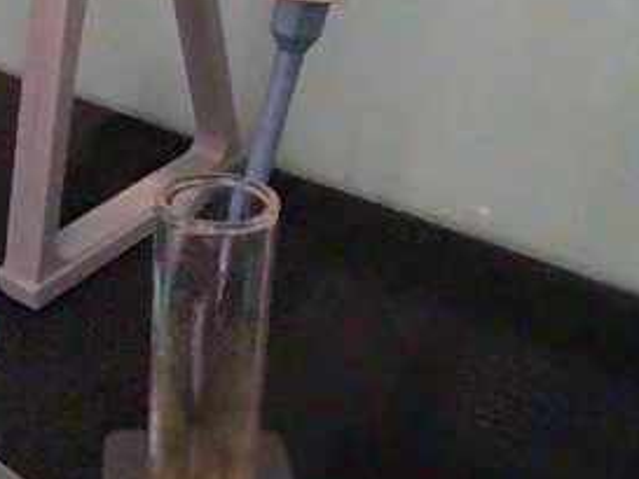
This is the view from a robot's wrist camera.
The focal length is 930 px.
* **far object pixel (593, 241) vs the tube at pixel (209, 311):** Pixel (593, 241)
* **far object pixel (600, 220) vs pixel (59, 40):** Pixel (600, 220)
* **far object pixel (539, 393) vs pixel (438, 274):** Pixel (438, 274)
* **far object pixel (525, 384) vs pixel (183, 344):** Pixel (525, 384)
